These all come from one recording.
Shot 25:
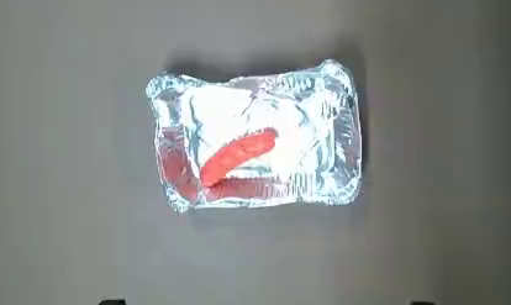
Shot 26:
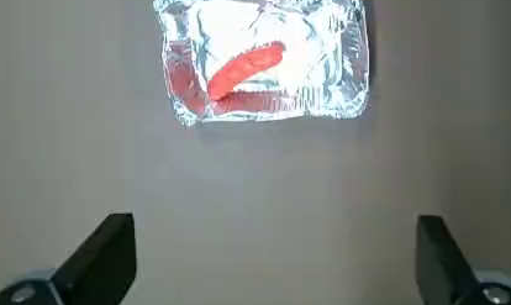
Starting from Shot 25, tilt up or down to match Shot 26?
down

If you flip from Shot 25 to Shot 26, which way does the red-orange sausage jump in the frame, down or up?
up

